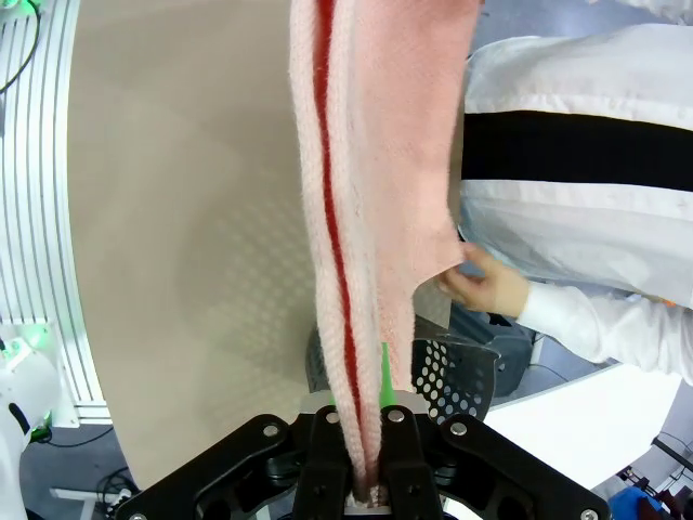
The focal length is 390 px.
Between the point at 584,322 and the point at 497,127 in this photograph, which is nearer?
the point at 584,322

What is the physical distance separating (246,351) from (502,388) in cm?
118.8

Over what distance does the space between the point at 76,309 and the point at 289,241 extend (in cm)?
44.3

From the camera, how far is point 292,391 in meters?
0.616

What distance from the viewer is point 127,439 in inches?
21.69

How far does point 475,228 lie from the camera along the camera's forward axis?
0.635 m

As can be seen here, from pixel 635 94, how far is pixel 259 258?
526 mm

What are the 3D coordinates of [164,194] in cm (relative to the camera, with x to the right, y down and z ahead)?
(-25.0, -9.9, 48.5)

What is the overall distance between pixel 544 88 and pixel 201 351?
2.011ft

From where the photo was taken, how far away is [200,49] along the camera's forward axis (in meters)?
0.447

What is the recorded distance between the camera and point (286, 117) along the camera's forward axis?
19.94 inches

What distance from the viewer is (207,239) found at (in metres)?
0.518

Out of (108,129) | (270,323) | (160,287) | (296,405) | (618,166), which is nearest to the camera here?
(618,166)

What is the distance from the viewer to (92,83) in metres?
0.412

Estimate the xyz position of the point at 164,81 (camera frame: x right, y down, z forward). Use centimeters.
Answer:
(-24.8, -24.9, 44.5)

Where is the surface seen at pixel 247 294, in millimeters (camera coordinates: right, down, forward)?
(-146, 39, 554)

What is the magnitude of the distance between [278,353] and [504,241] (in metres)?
0.396

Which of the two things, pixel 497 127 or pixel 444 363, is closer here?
pixel 497 127

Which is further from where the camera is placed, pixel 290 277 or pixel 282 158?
pixel 290 277

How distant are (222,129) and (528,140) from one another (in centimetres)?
41.2

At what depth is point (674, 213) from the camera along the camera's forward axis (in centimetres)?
30.4

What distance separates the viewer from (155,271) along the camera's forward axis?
507 mm

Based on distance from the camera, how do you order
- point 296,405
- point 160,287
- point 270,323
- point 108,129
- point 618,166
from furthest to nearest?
point 296,405 → point 270,323 → point 160,287 → point 108,129 → point 618,166
